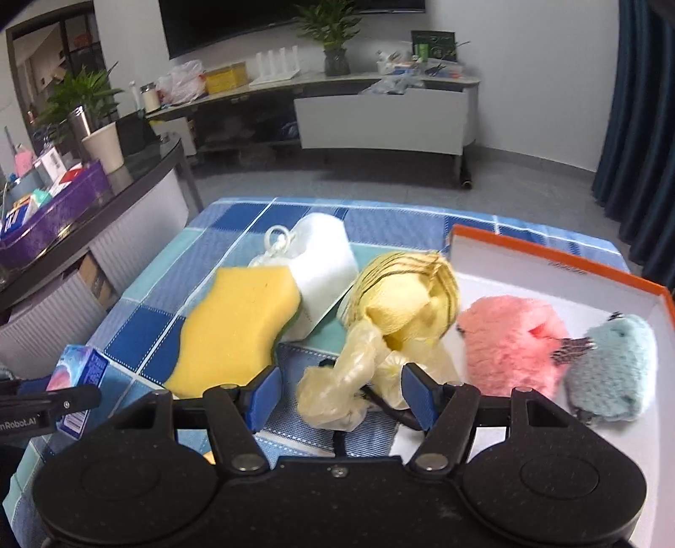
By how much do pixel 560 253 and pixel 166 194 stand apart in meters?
0.73

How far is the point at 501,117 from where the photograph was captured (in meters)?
1.18

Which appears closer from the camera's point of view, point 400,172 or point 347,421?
point 347,421

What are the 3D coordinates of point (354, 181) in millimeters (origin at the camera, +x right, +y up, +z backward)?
(60, 482, -1262)

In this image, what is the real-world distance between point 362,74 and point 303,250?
3.761ft

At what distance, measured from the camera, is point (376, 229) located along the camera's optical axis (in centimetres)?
34.3

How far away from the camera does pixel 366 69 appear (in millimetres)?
1117

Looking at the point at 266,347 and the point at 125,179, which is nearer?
the point at 266,347

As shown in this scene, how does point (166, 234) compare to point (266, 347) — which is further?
point (166, 234)

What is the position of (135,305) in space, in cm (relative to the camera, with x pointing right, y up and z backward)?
(-22.4, -1.0, -29.4)

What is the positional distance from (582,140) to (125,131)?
71.78 inches

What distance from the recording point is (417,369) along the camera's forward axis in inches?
4.55

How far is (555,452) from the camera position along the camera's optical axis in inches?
1.99

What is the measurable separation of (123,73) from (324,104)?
1719 mm

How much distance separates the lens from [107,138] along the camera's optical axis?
0.48 meters

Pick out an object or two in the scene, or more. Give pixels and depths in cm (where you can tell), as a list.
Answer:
- pink fluffy scrunchie [506,342]: 14.7 cm
- black hair tie [380,405]
- crumpled translucent yellow glove [338,392]: 14.3 cm
- yellow cloth [405,295]: 20.2 cm
- yellow sponge [236,325]: 19.2 cm
- white foam block [323,269]: 24.9 cm

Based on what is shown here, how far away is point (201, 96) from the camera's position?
1236 millimetres

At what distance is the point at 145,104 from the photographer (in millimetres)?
1259
